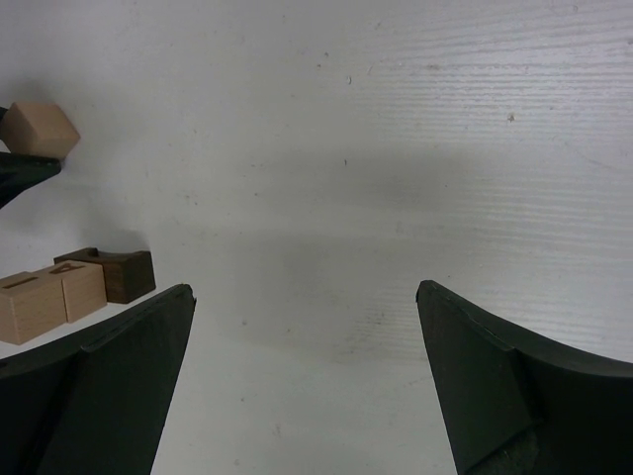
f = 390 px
finger-to-tan block near (32, 299) gap	16.6 cm.
gap fingertips the tan cube near (34, 129)	22.3 cm.
